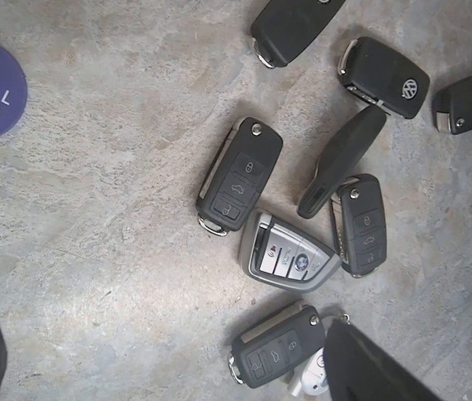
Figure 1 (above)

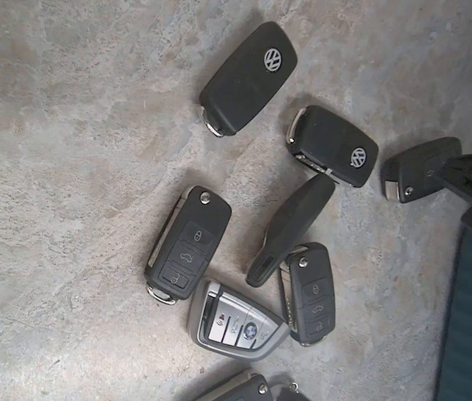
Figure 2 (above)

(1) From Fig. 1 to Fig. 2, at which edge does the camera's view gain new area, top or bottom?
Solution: Top.
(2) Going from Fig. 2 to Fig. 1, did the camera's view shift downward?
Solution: Yes.
